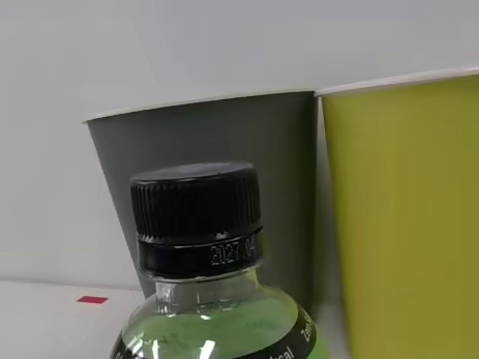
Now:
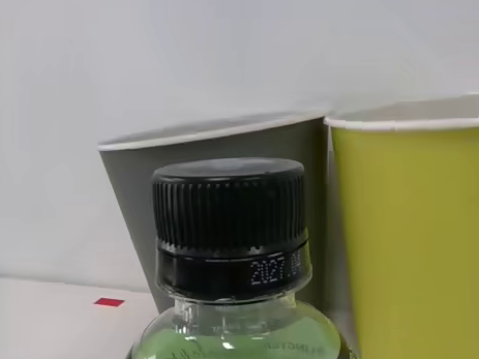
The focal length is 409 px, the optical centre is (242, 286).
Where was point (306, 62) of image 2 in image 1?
[293, 52]
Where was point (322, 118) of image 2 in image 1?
[312, 92]
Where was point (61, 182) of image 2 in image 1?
[46, 177]
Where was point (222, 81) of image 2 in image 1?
[211, 71]
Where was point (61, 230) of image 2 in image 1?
[45, 227]
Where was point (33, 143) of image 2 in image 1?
[18, 137]
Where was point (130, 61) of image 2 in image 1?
[119, 53]
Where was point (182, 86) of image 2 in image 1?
[170, 77]
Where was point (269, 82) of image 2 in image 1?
[257, 72]
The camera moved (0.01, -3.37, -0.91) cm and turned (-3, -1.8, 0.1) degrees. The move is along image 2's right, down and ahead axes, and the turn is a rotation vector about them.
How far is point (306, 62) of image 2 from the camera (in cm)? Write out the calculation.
In image 1: (293, 52)
Lens distortion: small
Without the rotation = (293, 52) rotated by (3, 1.8, -0.1) degrees = (308, 21)
Parallax in y = 21 - 62 = -41 px
Pixels from centre = 21 - 286 = -265 px
Depth = (focal length * move down - pixels from centre * move ahead) / parallax = (409 * (-3.37) - (-265) * (-0.91)) / (-41) = (-1378.33 - 241.15) / (-41) = -1619.48 / (-41) = 39.5 cm
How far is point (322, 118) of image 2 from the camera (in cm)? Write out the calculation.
In image 1: (312, 92)
Lens distortion: small
Without the rotation = (312, 92) rotated by (3, 1.8, -0.1) degrees = (327, 64)
Parallax in y = 64 - 118 = -54 px
Pixels from centre = 64 - 286 = -222 px
Depth = (focal length * move down - pixels from centre * move ahead) / parallax = (409 * (-3.37) - (-222) * (-0.91)) / (-54) = (-1378.33 - 202.02) / (-54) = -1580.35 / (-54) = 29.3 cm
